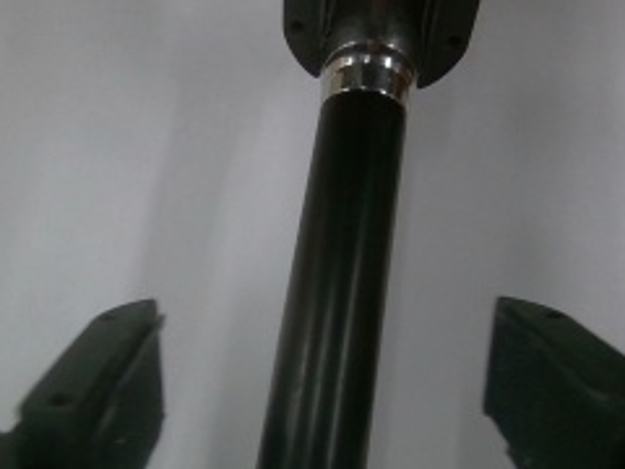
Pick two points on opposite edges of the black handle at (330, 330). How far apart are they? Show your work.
Real size ≈ 1.5 cm
Edges: (284, 323), (379, 339)
Apparent size = √((379 − 284)² + (339 − 323)²) = 96 px
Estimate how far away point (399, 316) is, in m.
0.164
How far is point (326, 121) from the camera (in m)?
0.102
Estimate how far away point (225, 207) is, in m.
0.169
